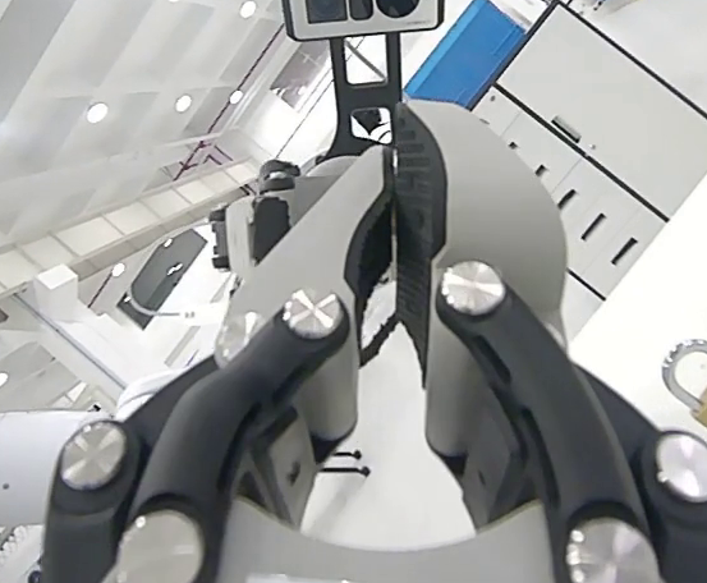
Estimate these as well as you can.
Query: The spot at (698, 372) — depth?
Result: 0.43 meters
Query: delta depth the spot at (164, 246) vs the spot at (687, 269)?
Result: 5.91 meters
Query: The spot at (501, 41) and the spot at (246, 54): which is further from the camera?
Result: the spot at (246, 54)
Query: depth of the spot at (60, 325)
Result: 5.45 meters
